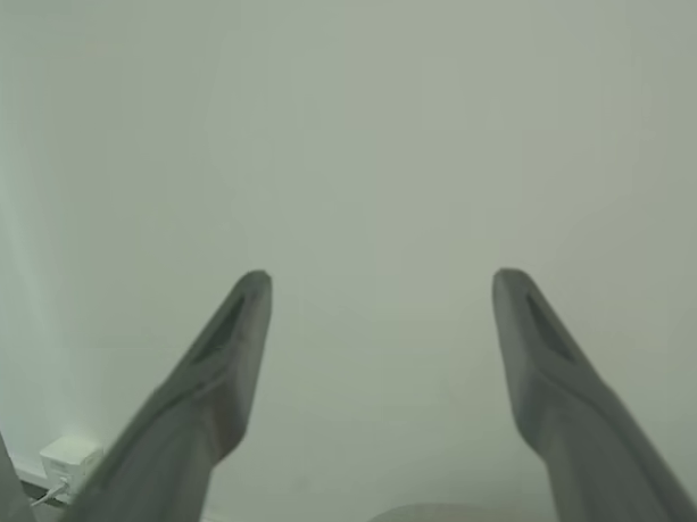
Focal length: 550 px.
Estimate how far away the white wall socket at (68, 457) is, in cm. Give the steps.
Real size ≈ 8.0 cm
Edges: (50, 486), (82, 438)
Size in pixels = √((82 - 50)² + (486 - 438)²) = 58 px
Depth = focal length × real size / size in pixels = 550 × 8.0 / 58 = 75.9 cm
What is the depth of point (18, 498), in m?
0.712
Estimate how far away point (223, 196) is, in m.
0.574
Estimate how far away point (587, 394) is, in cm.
7.5
